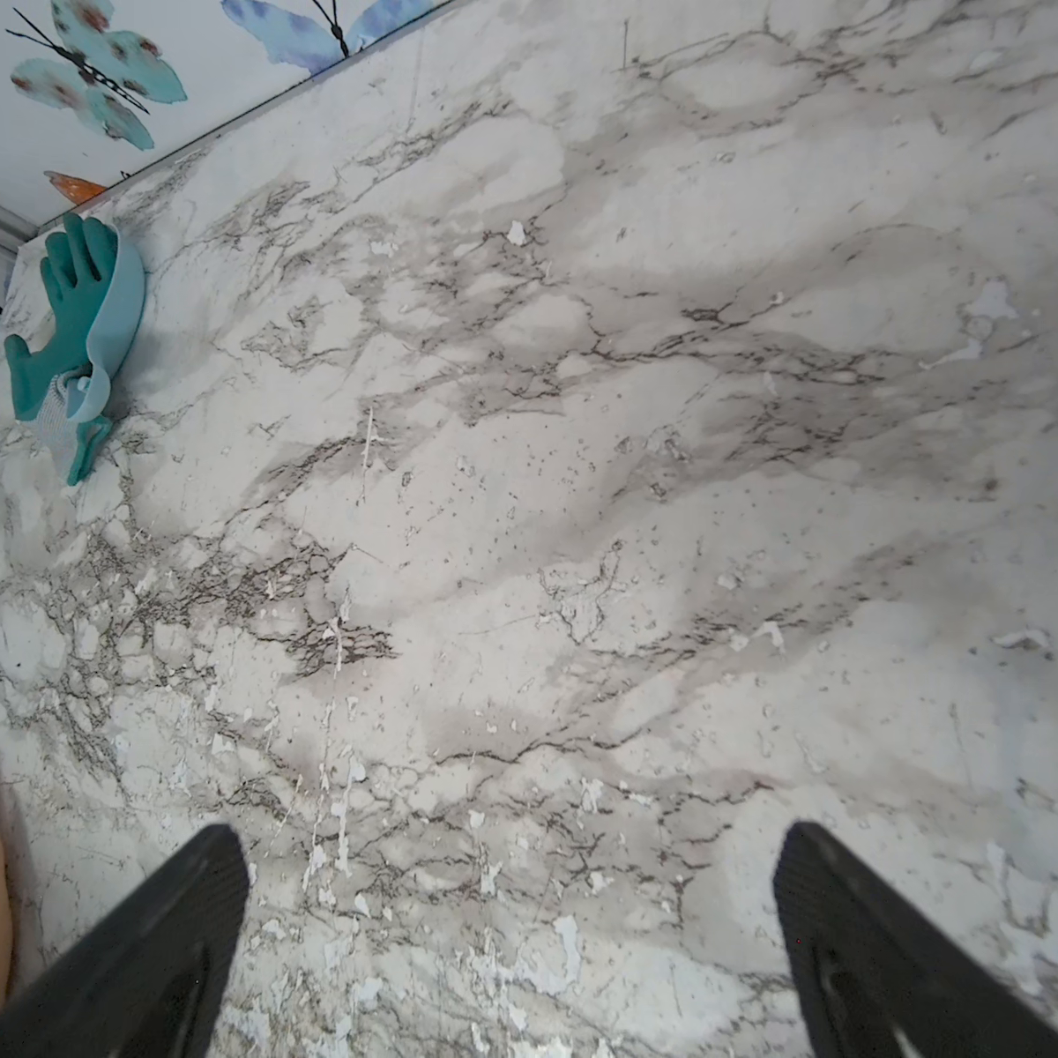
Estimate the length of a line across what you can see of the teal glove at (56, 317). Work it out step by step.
Real span ≈ 15.8 cm
Edge pixels: (31, 420), (81, 219)
Apparent span = √((81 - 31)² + (420 - 219)²) = 207 px
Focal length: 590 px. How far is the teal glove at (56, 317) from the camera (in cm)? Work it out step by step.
Distance from the camera = focal length · real span / apparent span = 590 · 15.8 / 207 = 45.0 cm
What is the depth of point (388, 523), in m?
0.279
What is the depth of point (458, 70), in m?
0.319
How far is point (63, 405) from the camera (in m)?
0.405
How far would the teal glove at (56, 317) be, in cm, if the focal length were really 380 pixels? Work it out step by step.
Distance from the camera = focal length · real span / apparent span = 380 · 15.8 / 207 = 29.0 cm
